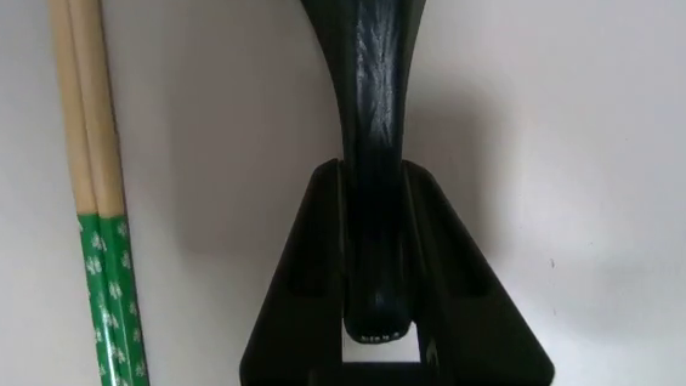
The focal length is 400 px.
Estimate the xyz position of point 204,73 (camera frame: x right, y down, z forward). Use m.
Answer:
(-0.044, -0.038, 0.124)

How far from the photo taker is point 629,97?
0.416 feet

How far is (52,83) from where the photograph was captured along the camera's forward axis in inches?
4.81

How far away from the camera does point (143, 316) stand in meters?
0.142

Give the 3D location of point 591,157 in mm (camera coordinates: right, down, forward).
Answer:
(83, -12, 131)

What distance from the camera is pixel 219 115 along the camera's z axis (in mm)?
127

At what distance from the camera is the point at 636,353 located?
14.9 centimetres

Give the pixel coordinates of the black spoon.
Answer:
(374, 151)

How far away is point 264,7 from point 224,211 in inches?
2.64

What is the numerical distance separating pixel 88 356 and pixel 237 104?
0.356ft

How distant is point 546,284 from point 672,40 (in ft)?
0.289

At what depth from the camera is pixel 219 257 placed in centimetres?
13.8

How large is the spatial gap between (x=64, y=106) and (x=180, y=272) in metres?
0.065

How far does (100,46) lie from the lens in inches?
4.75

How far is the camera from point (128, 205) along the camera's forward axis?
0.133 metres
